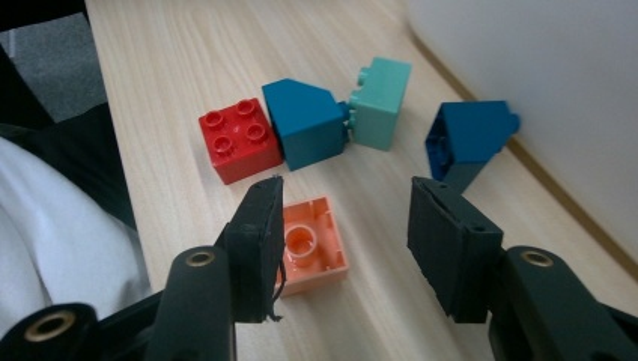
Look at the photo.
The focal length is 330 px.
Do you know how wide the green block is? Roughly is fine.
2 cm
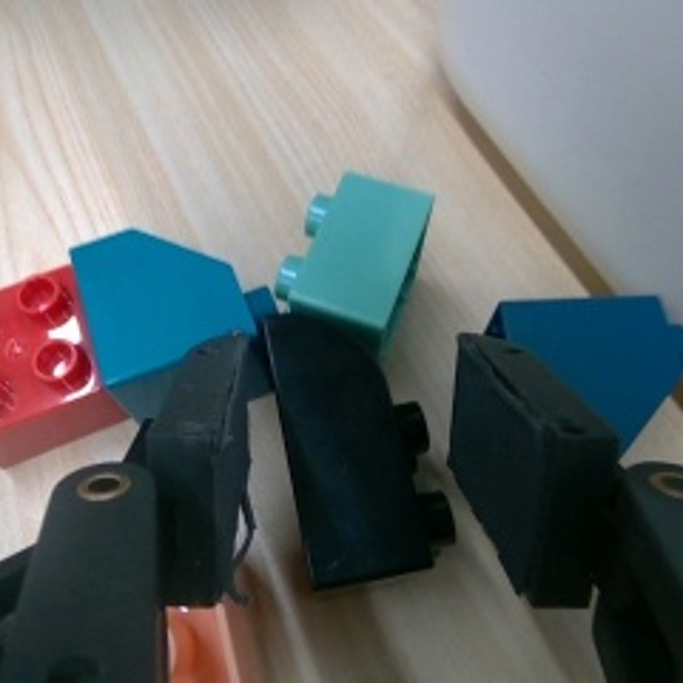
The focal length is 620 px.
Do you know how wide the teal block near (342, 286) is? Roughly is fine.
2 cm
